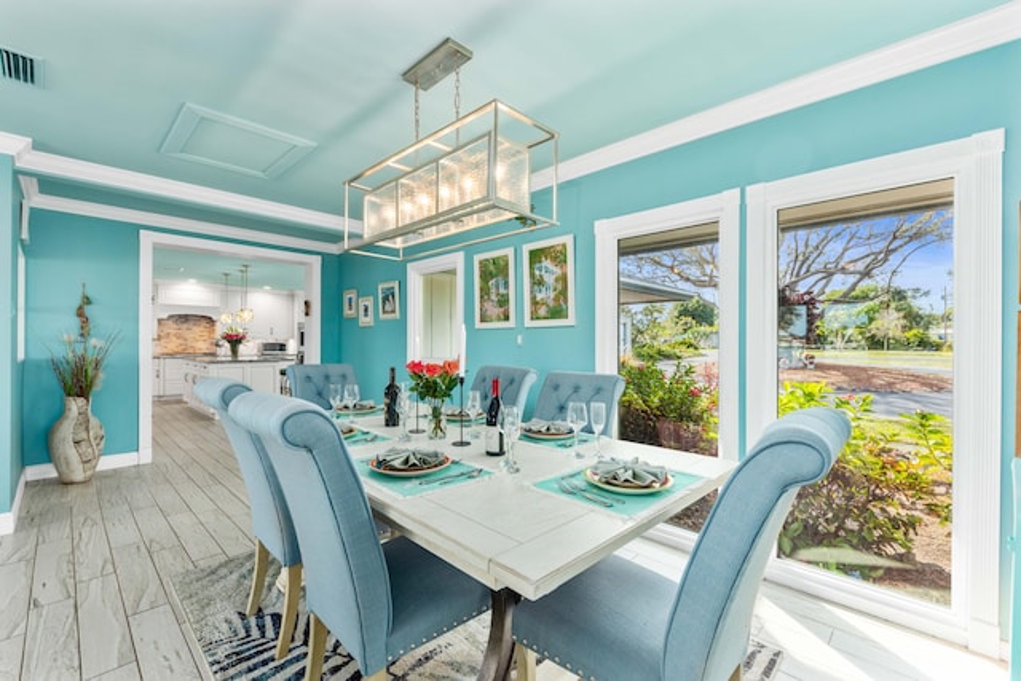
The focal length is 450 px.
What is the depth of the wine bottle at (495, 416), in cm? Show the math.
Opposite edges: (495, 377), (494, 456)
True size ≈ 33.4 cm
Size in the image = √((495 - 494)² + (456 - 377)²) = 79 px
Depth = focal length · true size / size in the image = 450 · 33.4 / 79 = 190.3 cm
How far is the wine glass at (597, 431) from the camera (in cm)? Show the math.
Opposite edges: (597, 401), (597, 458)
True size ≈ 22.0 cm
Size in the image = 458 - 401 = 57 px
Depth = focal length · true size / size in the image = 450 · 22.0 / 57 = 173.7 cm
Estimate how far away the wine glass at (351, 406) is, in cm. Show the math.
Opposite edges: (354, 383), (352, 424)
True size ≈ 24.0 cm
Size in the image = √((354 - 352)² + (424 - 383)²) = 41 px
Depth = focal length · true size / size in the image = 450 · 24.0 / 41 = 263.4 cm
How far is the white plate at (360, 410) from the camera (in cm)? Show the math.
Opposite edges: (333, 410), (382, 410)
True size ≈ 29.9 cm
Size in the image = 382 - 333 = 49 px
Depth = focal length · true size / size in the image = 450 · 29.9 / 49 = 274.6 cm
